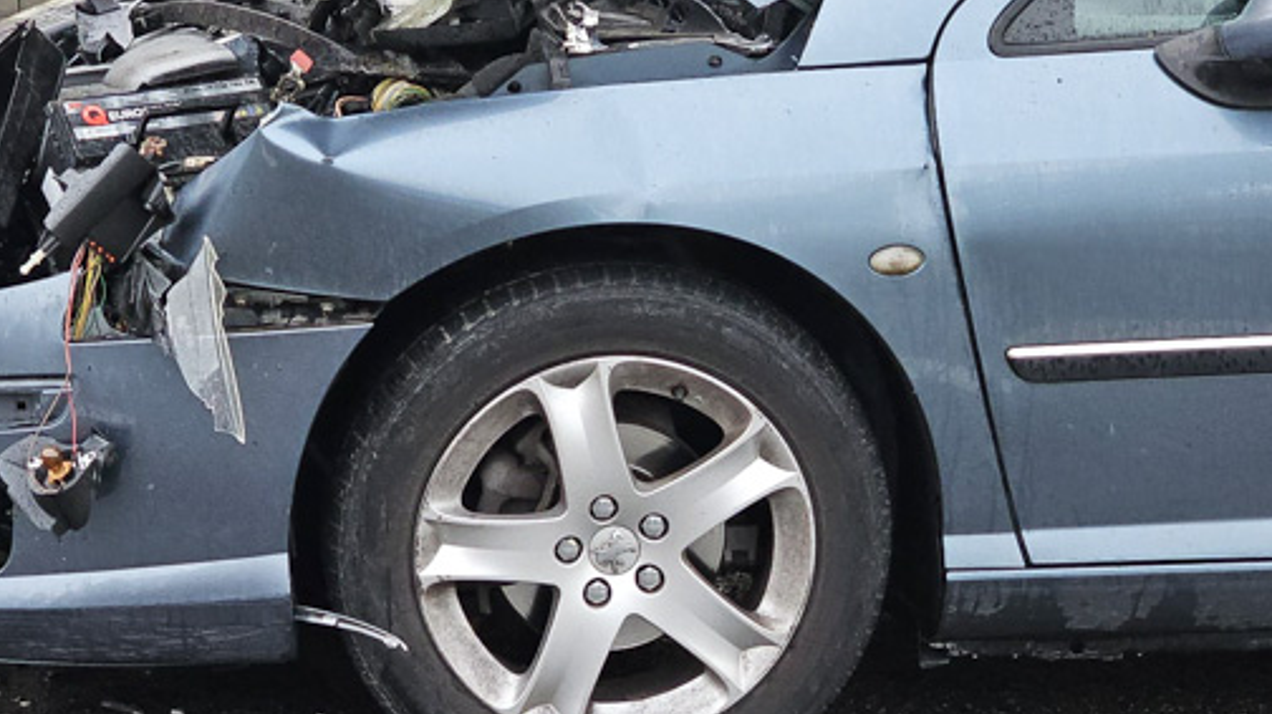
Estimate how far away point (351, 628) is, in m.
2.990
